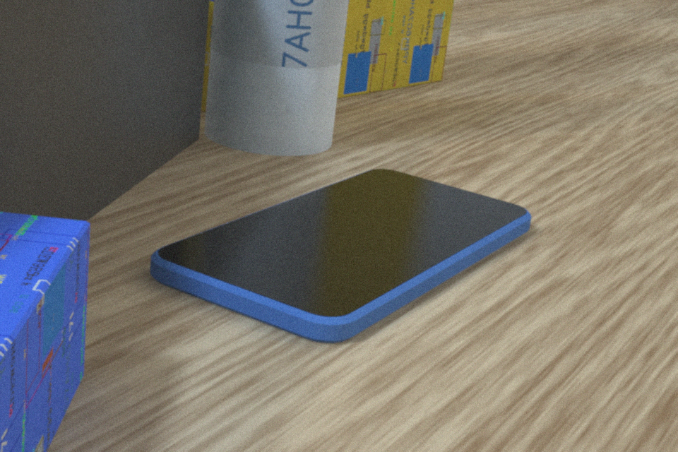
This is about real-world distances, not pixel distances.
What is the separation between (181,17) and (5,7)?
152 millimetres

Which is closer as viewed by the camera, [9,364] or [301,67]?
[9,364]

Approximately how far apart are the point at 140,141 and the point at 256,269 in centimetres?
11.0

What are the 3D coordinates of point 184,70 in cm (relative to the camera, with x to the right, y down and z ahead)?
(-6.5, -6.6, 46.6)

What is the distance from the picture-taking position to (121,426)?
262mm

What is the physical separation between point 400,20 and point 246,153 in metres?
0.19

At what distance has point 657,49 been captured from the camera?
92.5cm

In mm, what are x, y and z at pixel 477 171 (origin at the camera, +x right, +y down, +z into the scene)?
(64, -25, 507)

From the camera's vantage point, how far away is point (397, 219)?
0.40 m

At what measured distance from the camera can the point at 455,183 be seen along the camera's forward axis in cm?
48.4

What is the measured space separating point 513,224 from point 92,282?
162 mm

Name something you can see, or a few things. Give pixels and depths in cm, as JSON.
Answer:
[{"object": "phone", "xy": [340, 252], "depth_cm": 36.5}]

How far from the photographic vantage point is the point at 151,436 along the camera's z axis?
25.9cm

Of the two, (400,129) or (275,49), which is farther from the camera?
(400,129)

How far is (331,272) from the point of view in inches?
13.67

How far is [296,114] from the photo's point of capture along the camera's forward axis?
1.605 ft

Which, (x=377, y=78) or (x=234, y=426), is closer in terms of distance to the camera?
(x=234, y=426)

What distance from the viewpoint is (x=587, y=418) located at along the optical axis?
293 mm
